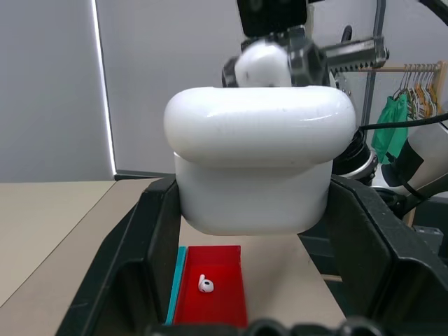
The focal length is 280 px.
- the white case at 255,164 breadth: 4.7 cm.
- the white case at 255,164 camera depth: 7.7 cm.
